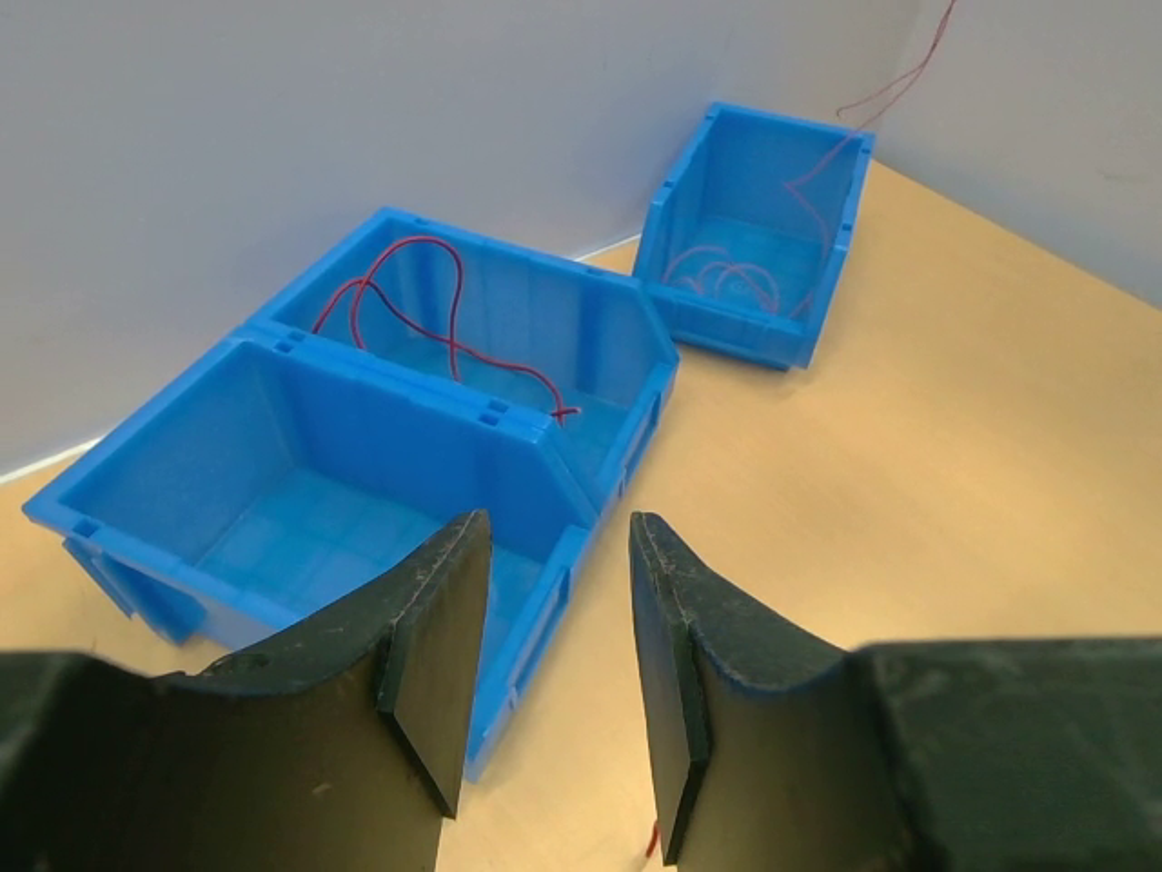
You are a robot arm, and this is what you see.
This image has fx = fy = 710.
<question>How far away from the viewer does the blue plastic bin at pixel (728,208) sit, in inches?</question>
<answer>Close to 28.0 in.</answer>
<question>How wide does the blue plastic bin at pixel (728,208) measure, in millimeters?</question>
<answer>148 mm wide.</answer>
